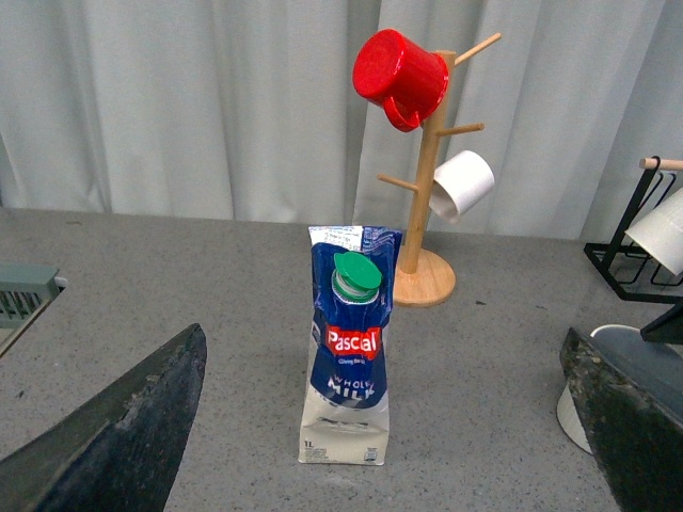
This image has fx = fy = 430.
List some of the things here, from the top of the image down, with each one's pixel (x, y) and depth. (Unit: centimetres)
- red mug: [409, 81]; 39.3 cm
- white mug: [461, 181]; 51.0 cm
- black metal dish rack: [630, 270]; 63.9 cm
- wooden mug tree: [424, 278]; 57.9 cm
- gray plastic crate: [24, 288]; 54.3 cm
- blue and white milk carton: [346, 417]; 30.6 cm

